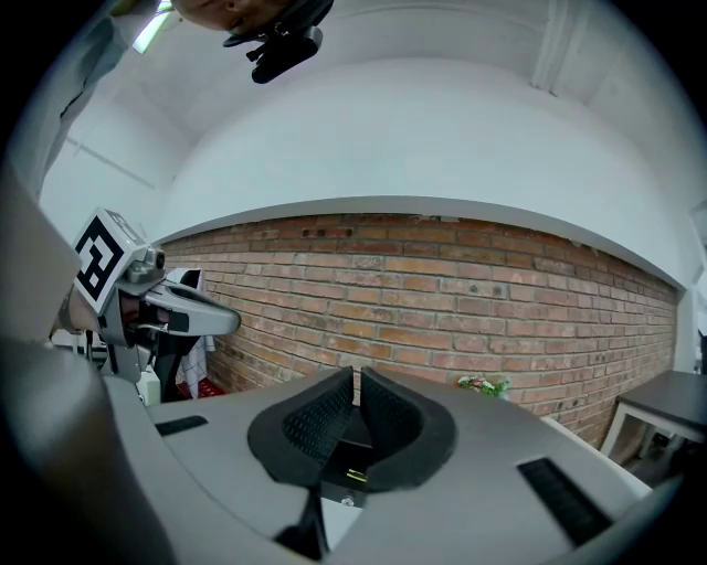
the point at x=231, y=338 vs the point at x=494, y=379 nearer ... The point at x=494, y=379
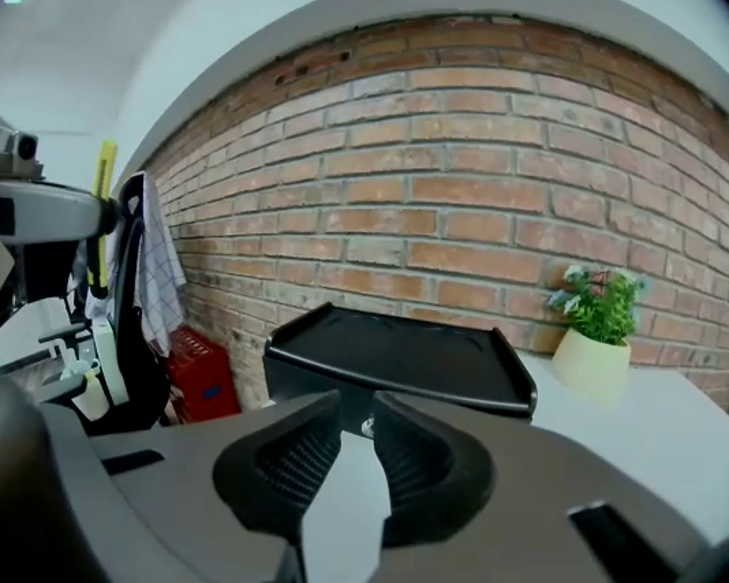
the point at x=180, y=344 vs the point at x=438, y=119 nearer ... The point at x=438, y=119
